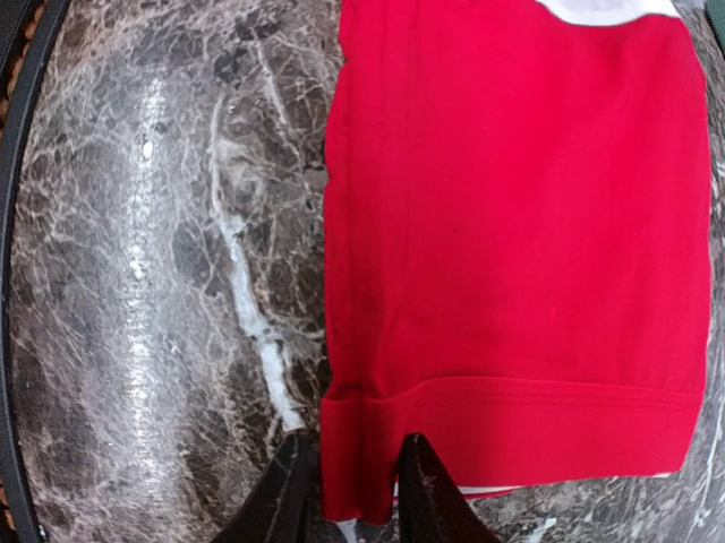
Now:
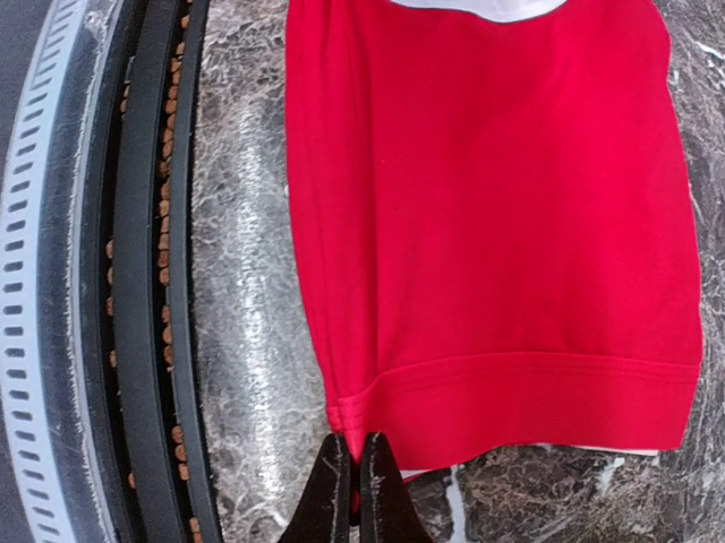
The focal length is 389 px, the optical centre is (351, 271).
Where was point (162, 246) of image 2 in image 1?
out of view
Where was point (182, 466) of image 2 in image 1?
[8, 515]
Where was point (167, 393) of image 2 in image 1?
out of view
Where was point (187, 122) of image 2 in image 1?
[43, 49]
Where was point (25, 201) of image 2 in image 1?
out of view
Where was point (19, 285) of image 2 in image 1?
out of view
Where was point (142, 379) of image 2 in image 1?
out of view
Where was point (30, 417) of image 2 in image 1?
out of view
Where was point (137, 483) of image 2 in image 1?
out of view
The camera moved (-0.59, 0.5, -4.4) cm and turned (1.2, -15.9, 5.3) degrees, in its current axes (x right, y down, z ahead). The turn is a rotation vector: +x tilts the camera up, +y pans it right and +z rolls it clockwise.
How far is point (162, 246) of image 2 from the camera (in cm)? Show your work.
In image 1: out of view, so can't triangulate
Depth by eye ~ 15.2 cm
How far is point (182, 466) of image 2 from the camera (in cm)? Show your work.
In image 1: (8, 515)
Lens distortion: too large to triangulate
Depth by eye ~ 14.0 cm
